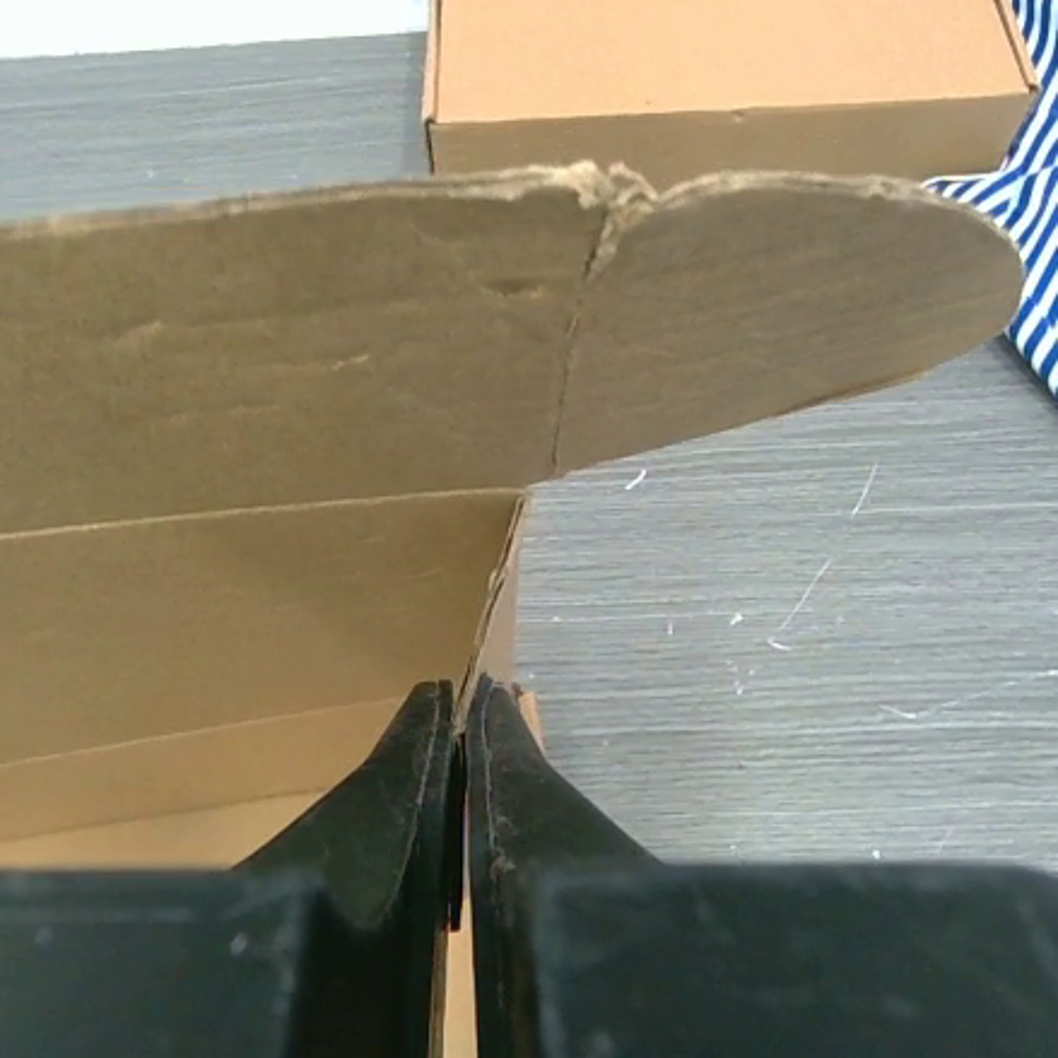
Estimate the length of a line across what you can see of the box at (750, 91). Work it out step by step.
Real size: about 25.9 cm
Endpoints: (427, 91), (1035, 91)
Size in pixels = 1035 - 427 = 608 px
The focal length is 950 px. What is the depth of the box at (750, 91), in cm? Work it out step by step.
Distance = focal length * real size / size in pixels = 950 * 25.9 / 608 = 40.5 cm
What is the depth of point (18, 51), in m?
0.558
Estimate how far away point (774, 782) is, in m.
0.332
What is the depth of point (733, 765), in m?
0.336
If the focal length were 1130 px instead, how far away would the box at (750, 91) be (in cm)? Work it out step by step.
Distance = focal length * real size / size in pixels = 1130 * 25.9 / 608 = 48.1 cm
